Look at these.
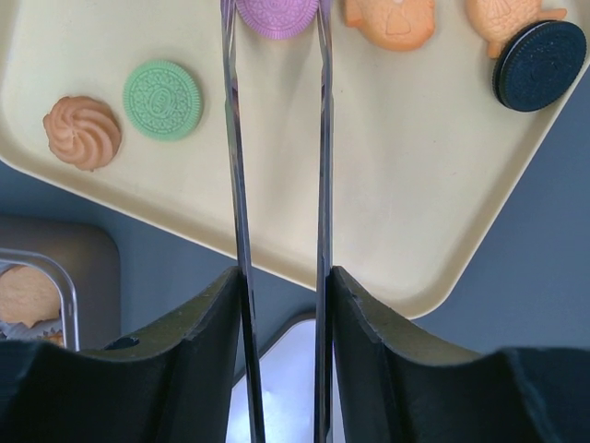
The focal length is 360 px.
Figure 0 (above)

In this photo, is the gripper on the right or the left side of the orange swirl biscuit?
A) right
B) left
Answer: A
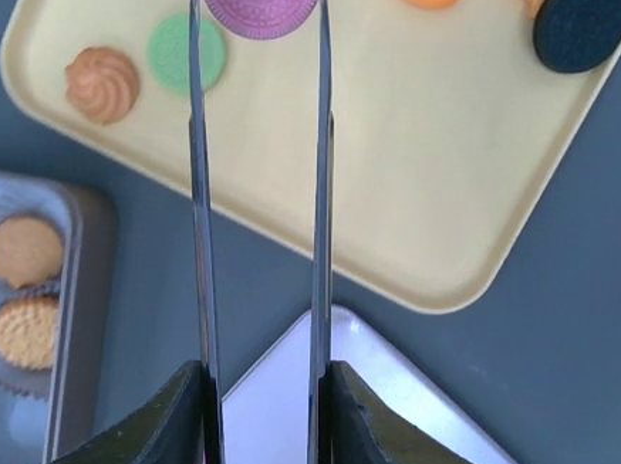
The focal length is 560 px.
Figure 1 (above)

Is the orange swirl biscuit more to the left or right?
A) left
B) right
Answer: A
